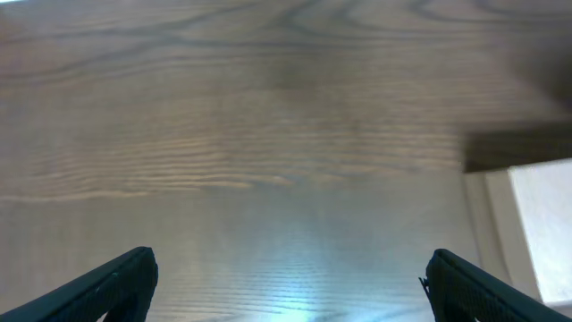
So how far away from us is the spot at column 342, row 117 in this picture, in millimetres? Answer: Relative to the camera, the spot at column 342, row 117 sits at a depth of 429 mm.
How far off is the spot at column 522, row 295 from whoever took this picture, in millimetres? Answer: The spot at column 522, row 295 has a depth from the camera of 64 mm.
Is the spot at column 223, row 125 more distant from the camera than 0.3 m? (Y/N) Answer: Y.
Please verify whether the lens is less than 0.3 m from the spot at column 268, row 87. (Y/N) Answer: N.
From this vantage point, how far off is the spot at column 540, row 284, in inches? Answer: The spot at column 540, row 284 is at a depth of 11.2 in.
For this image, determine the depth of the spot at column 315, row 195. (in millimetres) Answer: The spot at column 315, row 195 sits 420 mm from the camera.
